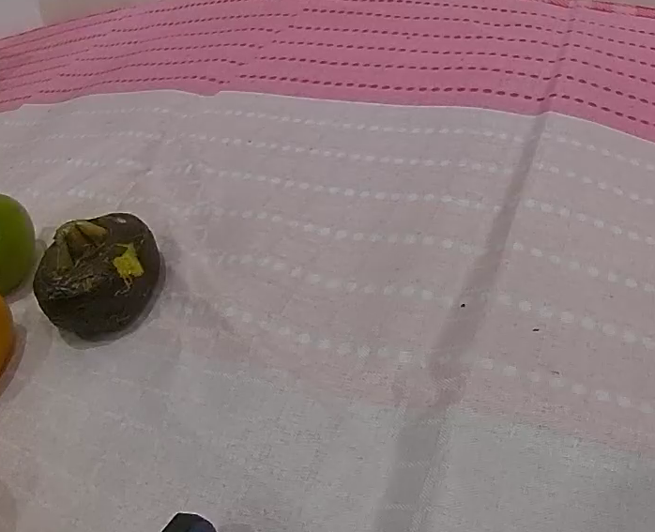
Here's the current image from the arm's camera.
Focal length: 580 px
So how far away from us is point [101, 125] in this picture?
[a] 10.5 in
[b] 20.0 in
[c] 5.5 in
a
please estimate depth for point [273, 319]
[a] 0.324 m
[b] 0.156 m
b
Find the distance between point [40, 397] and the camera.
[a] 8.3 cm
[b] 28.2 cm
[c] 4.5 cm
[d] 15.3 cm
d
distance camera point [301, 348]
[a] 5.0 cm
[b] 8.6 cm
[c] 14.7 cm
c
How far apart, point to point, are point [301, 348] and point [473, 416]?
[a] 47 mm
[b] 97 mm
a
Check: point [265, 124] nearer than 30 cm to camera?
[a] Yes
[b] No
a
